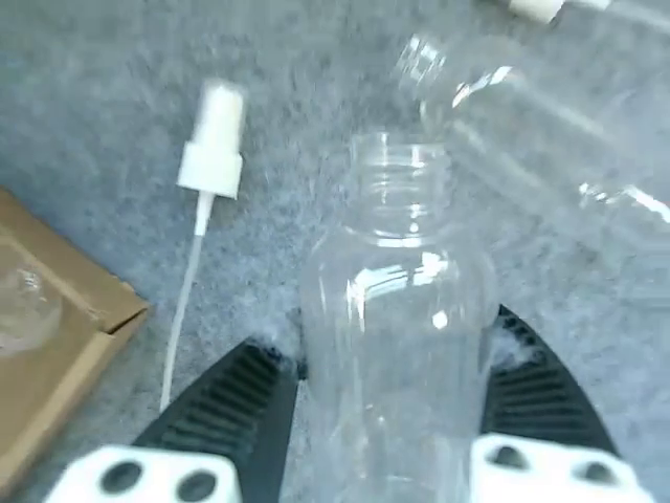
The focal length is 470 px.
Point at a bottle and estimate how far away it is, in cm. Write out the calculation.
Location: (508, 119)
Endpoints: (513, 201), (588, 110)
Size in pixels = √((588 − 513)² + (201 − 110)²) = 118 px
Actual size ≈ 4.6 cm
Depth = focal length × actual size ÷ size in pixels = 470 × 4.6 ÷ 118 = 18.3 cm
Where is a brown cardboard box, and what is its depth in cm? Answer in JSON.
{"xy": [47, 379], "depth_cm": 20.8}
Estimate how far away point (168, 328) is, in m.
0.207
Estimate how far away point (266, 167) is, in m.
0.196
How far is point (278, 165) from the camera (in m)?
0.196
